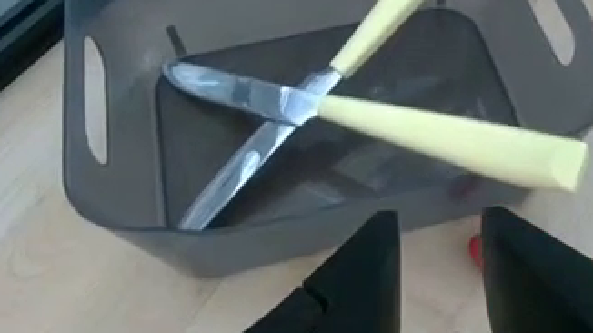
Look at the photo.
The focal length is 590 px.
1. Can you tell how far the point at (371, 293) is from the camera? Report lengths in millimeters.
72 mm
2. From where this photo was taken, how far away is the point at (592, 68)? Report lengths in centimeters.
20.8 cm
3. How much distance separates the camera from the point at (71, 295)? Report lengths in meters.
0.271 m
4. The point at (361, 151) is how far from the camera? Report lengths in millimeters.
285 mm
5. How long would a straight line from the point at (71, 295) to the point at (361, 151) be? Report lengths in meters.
0.141 m
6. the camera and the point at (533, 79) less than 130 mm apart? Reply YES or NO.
NO
